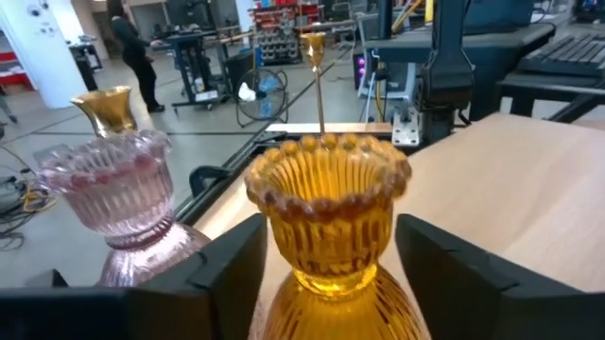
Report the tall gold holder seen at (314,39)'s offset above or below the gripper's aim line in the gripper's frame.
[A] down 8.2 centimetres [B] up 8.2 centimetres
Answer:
[B] up 8.2 centimetres
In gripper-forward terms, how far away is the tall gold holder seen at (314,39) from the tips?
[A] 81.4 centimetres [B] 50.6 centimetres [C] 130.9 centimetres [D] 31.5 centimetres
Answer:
[D] 31.5 centimetres
